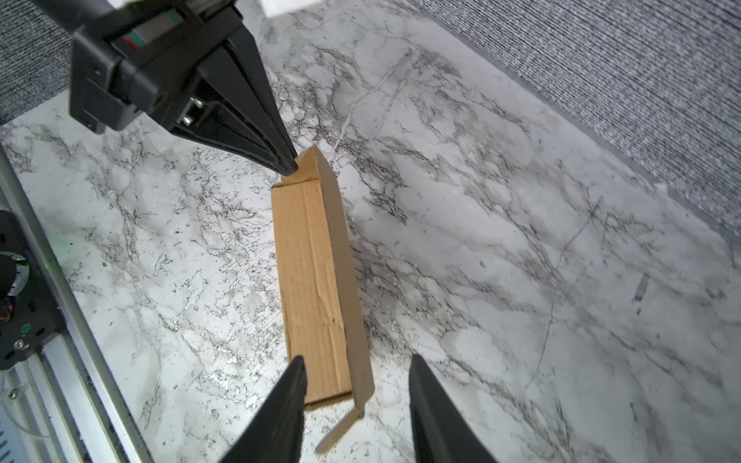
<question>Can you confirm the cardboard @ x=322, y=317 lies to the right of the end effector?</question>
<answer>No.</answer>
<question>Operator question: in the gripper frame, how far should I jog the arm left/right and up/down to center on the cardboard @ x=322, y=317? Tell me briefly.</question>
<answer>Shift 27 mm left and 40 mm down.</answer>
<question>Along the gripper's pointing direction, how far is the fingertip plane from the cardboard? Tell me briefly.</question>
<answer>The cardboard is 65 mm ahead.</answer>
